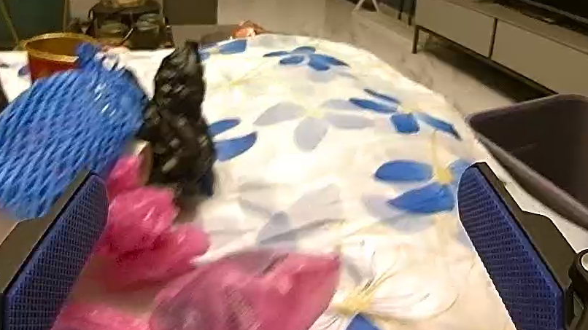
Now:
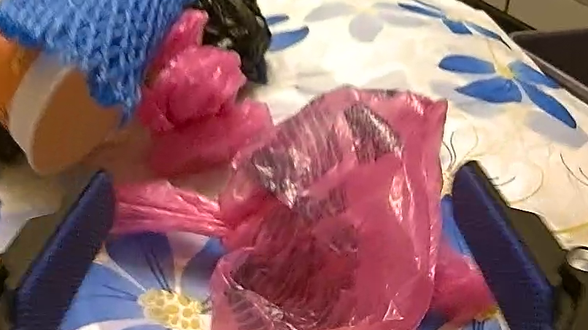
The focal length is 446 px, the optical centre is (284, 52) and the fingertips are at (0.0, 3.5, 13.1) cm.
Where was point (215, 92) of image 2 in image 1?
[147, 232]
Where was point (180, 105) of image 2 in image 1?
[118, 242]
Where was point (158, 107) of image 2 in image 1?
[101, 242]
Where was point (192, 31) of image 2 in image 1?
[129, 172]
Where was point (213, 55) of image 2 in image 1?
[146, 198]
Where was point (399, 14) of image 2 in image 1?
[347, 113]
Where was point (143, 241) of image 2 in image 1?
out of view
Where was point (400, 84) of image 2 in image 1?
[331, 200]
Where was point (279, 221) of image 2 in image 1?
out of view
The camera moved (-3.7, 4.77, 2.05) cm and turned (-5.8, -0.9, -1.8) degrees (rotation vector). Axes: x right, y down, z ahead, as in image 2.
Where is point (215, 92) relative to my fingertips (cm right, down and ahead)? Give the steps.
Match in image 1: (147, 232)
Lens distortion: too large to triangulate
Depth by eye ~ 19.2 cm
Right of the camera = (x - centre x) * depth / focal length = (215 - 284) * 19.2 / 446 = -3.0 cm
Down from the camera = (y - centre y) * depth / focal length = (92 - 52) * 19.2 / 446 = 1.7 cm
From the fingertips = (right, down, depth) - fingertips = (-3.0, 1.7, 19.2) - (0.0, 3.5, 13.1) = (-3.0, -1.8, 6.1) cm
Between the fingers? no
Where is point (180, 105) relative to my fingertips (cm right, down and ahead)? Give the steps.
Match in image 1: (118, 242)
Lens distortion: too large to triangulate
Depth by eye ~ 18.6 cm
Right of the camera = (x - centre x) * depth / focal length = (180 - 284) * 18.6 / 446 = -4.3 cm
Down from the camera = (y - centre y) * depth / focal length = (105 - 52) * 18.6 / 446 = 2.2 cm
From the fingertips = (right, down, depth) - fingertips = (-4.3, 2.2, 18.6) - (0.0, 3.5, 13.1) = (-4.3, -1.3, 5.5) cm
Between the fingers? no
